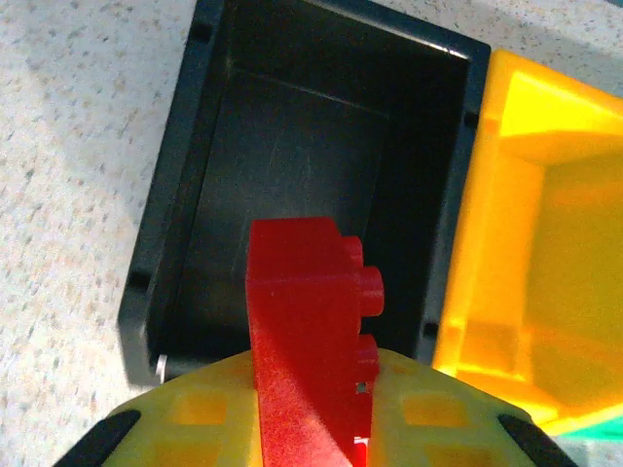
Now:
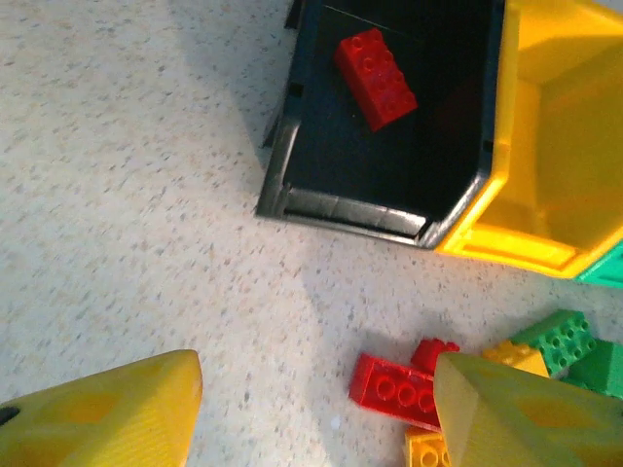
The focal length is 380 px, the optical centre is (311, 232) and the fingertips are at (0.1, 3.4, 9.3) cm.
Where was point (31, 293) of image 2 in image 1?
out of view
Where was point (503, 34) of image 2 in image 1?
[474, 156]
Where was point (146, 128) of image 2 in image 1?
[8, 254]
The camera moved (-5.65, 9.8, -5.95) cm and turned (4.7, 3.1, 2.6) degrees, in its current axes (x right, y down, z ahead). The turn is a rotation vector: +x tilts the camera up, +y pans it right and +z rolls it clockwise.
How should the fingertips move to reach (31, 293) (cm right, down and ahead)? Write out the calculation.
In image 1: out of view, so can't triangulate
Estimated depth ≈ 21.1 cm
Right of the camera ≈ -15.8 cm
Down from the camera ≈ 3.4 cm
Offset = (right, down, depth) − fingertips = (-15.8, 3.4, 21.1) − (0.1, 3.4, 9.3) = (-15.9, 0.0, 11.8) cm
Between the fingers? no
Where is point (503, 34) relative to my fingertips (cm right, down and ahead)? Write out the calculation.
In image 1: (474, 156)
Lens distortion: small
With the camera's turn undone = (474, 156) rotated by (-4.7, -3.1, -2.6) degrees = (445, 183)
Disparity in y = 183 − 34 = 149 px
Pixels from centre = 183 − 232 = -49 px
Depth = (focal length × move down − pixels from centre × move ahead) / disparity = (380 × 9.8 − (-49) × (-5.95)) / 149 = (3724 − 291.55) / 149 = 3432.45 / 149 = 23.0 cm
Right of the camera ≈ 11.8 cm
Down from the camera ≈ -12.2 cm
Offset = (right, down, depth) − fingertips = (11.8, -12.2, 23.0) − (0.1, 3.4, 9.3) = (11.7, -15.6, 13.7) cm
Between the fingers? no
